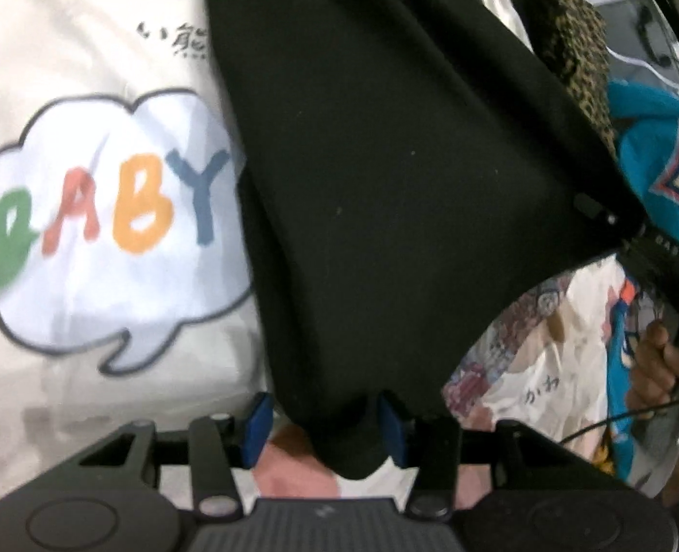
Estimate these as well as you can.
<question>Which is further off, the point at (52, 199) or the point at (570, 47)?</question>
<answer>The point at (570, 47).</answer>
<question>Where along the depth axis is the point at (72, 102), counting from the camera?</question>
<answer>Roughly 128 mm.</answer>
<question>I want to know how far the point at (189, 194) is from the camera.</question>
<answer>Roughly 160 mm.</answer>
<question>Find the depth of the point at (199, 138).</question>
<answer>Roughly 163 mm.</answer>
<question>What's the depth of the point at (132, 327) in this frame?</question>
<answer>Roughly 144 mm.</answer>
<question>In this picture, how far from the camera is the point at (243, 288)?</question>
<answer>Roughly 170 mm.</answer>
